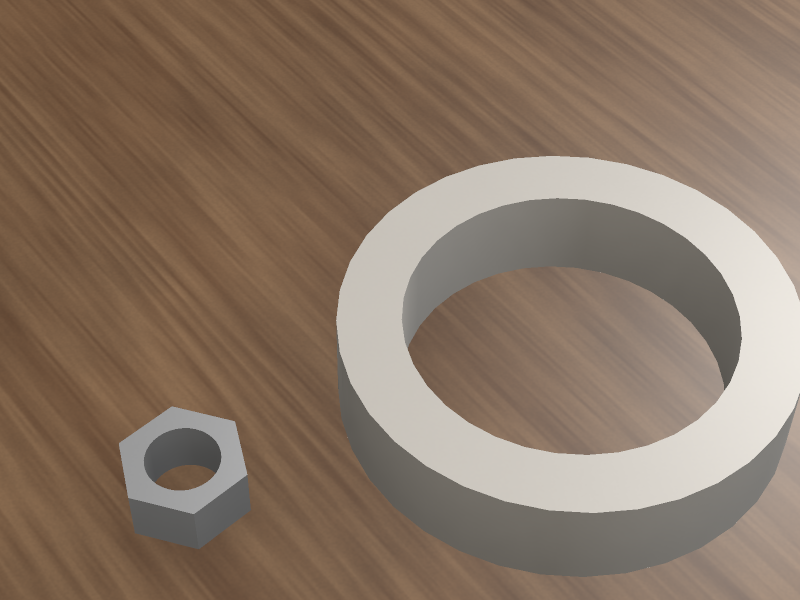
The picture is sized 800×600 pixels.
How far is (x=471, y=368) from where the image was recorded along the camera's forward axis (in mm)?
403

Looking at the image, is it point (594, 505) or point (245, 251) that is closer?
point (594, 505)

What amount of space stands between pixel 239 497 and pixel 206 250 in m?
0.082

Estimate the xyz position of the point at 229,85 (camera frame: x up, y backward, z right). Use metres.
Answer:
(0.059, -0.469, -0.047)

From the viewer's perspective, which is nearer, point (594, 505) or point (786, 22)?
point (594, 505)

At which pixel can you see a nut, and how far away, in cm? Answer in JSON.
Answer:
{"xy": [176, 449], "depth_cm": 37.8}

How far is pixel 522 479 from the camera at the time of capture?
1.155 ft

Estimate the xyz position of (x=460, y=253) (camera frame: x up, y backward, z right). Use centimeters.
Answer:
(1.1, -40.9, 1.5)

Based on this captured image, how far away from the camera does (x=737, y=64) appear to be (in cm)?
47.7

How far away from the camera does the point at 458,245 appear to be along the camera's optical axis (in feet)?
1.333

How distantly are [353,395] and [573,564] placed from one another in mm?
59

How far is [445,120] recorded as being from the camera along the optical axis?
460mm

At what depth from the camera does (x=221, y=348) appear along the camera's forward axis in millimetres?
406

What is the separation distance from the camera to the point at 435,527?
0.368m

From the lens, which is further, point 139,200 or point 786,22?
point 786,22

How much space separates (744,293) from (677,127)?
0.085 metres

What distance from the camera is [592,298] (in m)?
0.418

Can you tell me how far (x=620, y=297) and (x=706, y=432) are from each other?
6.5 centimetres
